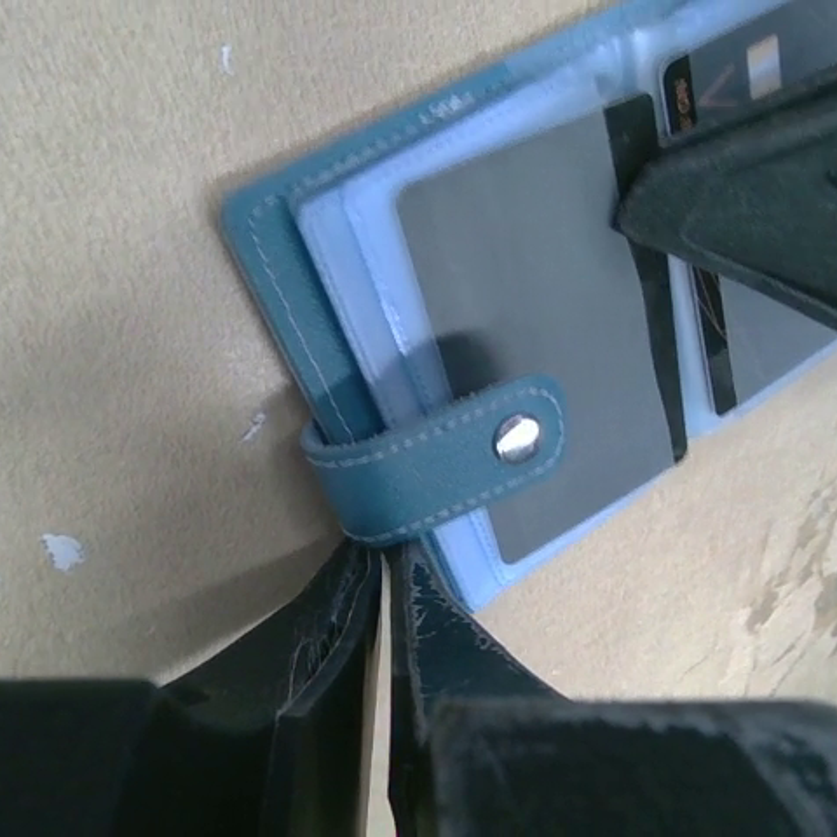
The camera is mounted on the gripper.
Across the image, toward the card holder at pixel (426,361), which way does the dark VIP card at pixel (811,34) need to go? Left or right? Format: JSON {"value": "left"}
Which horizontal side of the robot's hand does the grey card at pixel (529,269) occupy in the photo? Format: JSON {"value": "right"}
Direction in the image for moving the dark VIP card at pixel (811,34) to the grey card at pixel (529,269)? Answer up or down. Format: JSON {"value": "down"}
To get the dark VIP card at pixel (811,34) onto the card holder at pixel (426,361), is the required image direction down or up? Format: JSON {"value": "down"}
